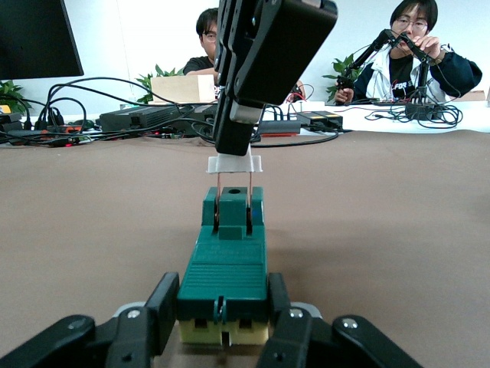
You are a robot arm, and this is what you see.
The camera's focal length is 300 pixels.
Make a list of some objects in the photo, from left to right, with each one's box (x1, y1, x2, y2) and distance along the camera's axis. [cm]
black monitor: [0, 0, 83, 80], 73.7 cm
cardboard box: [151, 74, 215, 104], 111.5 cm

